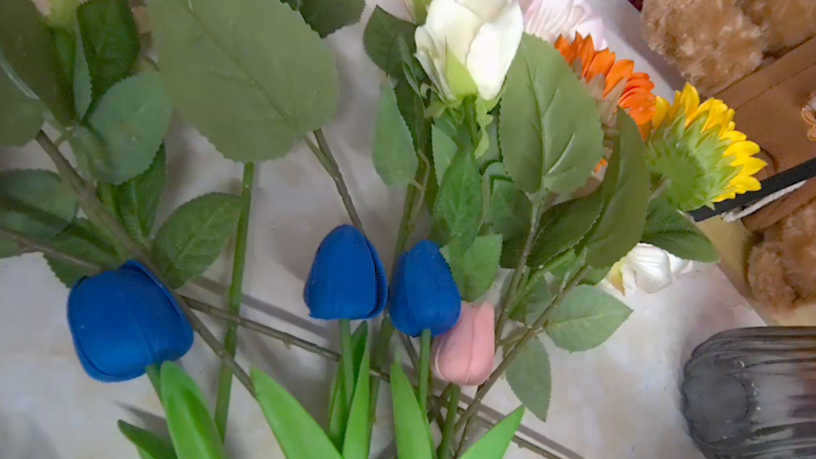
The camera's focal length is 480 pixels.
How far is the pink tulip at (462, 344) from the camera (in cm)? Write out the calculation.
True span ≈ 3.0 cm
Endpoints: (435, 344), (494, 344)
Apparent span = 494 − 435 = 59 px
Depth = focal length × true span / apparent span = 480 × 3.0 / 59 = 24.4 cm
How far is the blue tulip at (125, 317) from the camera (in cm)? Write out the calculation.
True span ≈ 3.8 cm
Endpoints: (107, 271), (145, 369)
Apparent span = √((145 − 107)² + (369 − 271)²) = 105 px
Depth = focal length × true span / apparent span = 480 × 3.8 / 105 = 17.4 cm
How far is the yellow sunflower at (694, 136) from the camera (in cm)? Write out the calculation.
True span ≈ 7.3 cm
Endpoints: (675, 96), (724, 198)
Apparent span = √((724 − 675)² + (198 − 96)²) = 113 px
Depth = focal length × true span / apparent span = 480 × 7.3 / 113 = 31.0 cm
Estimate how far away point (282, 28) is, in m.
0.222
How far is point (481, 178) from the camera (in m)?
0.300
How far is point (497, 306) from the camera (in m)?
0.308
